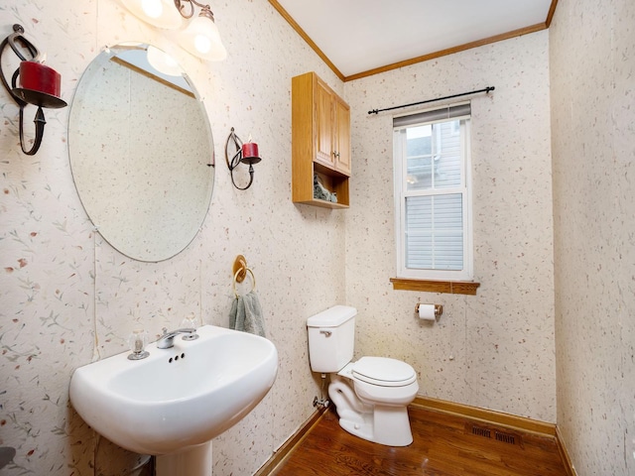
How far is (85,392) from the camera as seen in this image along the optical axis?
2.57 ft

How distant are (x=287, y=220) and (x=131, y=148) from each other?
95cm

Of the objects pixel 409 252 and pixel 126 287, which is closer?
pixel 126 287

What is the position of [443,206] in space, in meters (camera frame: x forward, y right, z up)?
(2.30, 0.96, 0.24)

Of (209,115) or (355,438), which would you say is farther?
(355,438)

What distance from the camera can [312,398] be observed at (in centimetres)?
208

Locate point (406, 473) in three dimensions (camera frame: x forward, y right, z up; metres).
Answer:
(1.63, 0.48, -1.28)

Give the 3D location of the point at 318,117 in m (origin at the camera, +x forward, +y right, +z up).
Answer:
(1.89, 0.01, 0.76)

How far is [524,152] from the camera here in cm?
202

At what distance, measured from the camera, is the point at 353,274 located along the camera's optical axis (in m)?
2.59

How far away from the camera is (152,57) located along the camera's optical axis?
1.10 meters

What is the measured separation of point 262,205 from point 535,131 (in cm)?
186

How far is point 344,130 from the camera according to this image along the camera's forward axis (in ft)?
7.25

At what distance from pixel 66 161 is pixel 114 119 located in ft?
0.74

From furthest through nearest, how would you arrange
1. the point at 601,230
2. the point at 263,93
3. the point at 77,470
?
the point at 263,93, the point at 601,230, the point at 77,470

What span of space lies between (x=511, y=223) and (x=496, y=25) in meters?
1.32

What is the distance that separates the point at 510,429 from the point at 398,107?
96.0 inches

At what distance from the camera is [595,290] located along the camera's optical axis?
4.20ft

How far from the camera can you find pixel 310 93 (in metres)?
1.83

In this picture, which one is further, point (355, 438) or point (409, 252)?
point (409, 252)

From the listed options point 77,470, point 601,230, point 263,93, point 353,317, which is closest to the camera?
point 77,470

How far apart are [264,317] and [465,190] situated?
1701 mm

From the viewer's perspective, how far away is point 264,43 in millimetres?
1679
